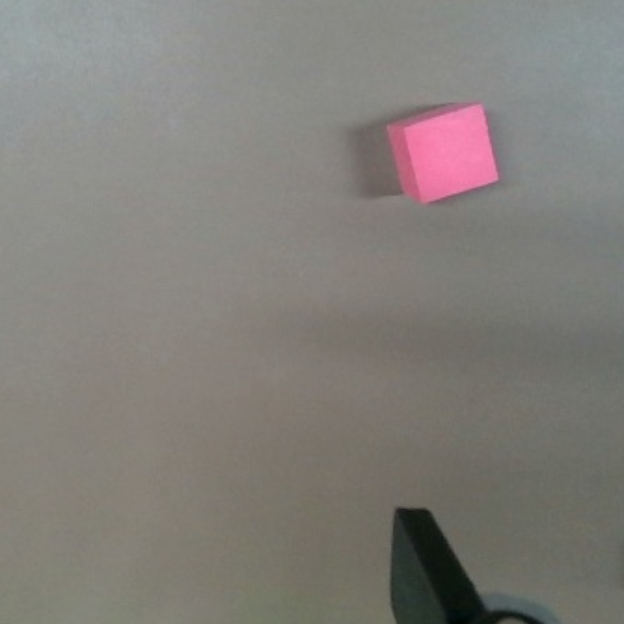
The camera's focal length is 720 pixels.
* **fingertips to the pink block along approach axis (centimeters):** 38
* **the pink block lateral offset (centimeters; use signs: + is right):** +17
